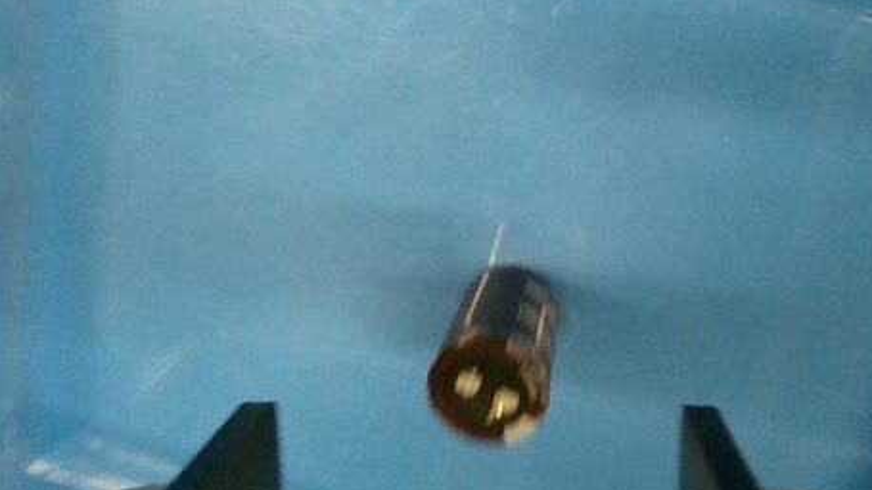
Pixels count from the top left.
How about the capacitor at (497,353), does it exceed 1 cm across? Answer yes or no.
yes

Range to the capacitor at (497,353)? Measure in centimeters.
about 17.5 cm

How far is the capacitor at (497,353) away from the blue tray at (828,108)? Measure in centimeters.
about 10.9 cm

